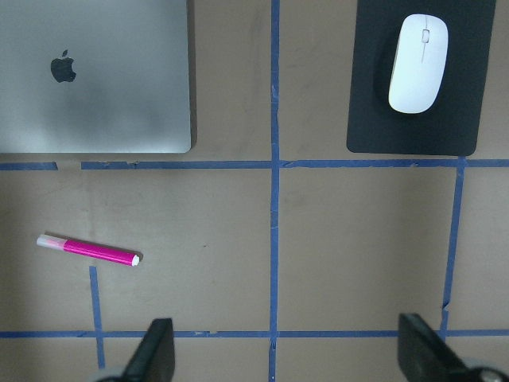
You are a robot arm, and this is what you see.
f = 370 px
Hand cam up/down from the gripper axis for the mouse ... Up.
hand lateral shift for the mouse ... Right 7.0 inches.
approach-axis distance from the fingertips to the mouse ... 11.3 inches.
